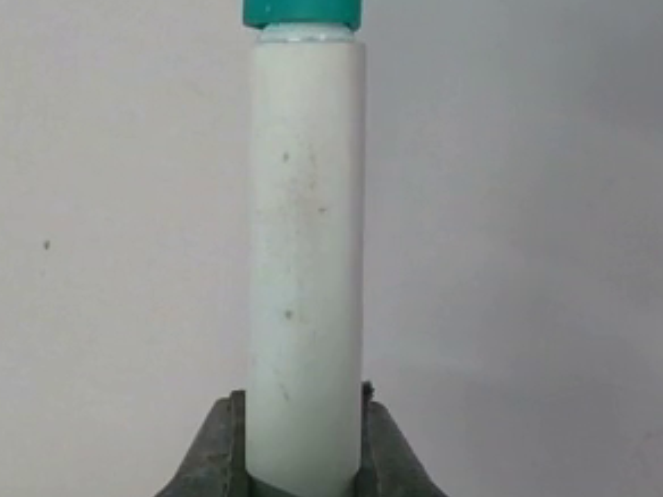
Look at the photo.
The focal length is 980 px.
Pixel column 446, row 391 sits 21.7 centimeters from the camera.
Pixel column 319, row 209 is at a depth of 10.3 centimeters.
Comparing pixel column 462, row 448 and pixel column 37, row 334, the more distant object is pixel column 462, row 448.
Pixel column 409, row 12 is at a depth of 19.1 centimeters.
The camera sees pixel column 187, row 103 at a depth of 18.4 centimeters.
A straight line from pixel column 446, row 391 to pixel column 462, row 448 would be 1.6 centimeters long.
